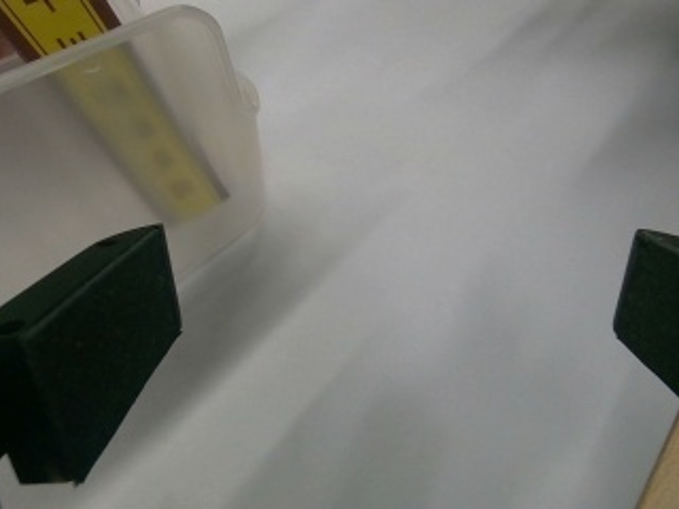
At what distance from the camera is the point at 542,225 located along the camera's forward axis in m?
0.18

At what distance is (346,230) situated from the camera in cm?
18.5

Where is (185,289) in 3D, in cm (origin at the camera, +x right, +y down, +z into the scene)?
(-5.7, 1.3, 17.4)

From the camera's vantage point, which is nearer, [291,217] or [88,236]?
[88,236]

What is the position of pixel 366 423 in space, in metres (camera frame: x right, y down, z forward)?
(0.008, 0.051, 0.138)

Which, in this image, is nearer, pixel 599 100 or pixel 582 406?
pixel 582 406

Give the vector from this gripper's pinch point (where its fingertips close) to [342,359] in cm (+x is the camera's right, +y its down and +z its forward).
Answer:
(-1.5, 3.2, 4.1)

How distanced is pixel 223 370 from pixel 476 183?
0.412 feet

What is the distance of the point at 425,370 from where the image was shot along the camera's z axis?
5.78 inches

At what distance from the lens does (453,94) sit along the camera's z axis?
234 millimetres

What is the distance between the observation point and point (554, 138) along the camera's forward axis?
0.21 meters

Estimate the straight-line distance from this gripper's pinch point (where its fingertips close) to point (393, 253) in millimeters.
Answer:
65

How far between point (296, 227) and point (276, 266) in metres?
0.02

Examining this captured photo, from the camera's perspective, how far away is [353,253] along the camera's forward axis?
17.7 centimetres

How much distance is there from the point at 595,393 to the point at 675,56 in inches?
8.32

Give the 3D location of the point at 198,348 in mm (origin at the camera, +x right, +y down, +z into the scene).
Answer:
(-47, 32, 159)

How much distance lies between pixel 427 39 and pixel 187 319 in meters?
0.21

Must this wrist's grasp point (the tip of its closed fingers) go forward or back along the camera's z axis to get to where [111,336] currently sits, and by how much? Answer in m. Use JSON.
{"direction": "back", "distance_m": 0.042}

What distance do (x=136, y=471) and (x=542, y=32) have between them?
0.29 meters

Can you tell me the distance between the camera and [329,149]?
0.21 metres

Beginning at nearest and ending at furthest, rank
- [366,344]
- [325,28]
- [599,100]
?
[366,344]
[599,100]
[325,28]

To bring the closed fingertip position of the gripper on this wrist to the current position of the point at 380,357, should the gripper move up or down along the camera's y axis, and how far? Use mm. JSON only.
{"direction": "down", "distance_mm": 32}

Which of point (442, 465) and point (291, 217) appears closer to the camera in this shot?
point (442, 465)

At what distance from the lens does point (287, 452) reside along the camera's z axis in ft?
0.44

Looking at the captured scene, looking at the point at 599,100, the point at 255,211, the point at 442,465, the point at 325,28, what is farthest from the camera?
the point at 325,28

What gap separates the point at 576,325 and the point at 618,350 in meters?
0.01

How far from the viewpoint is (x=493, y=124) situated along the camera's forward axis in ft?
0.71
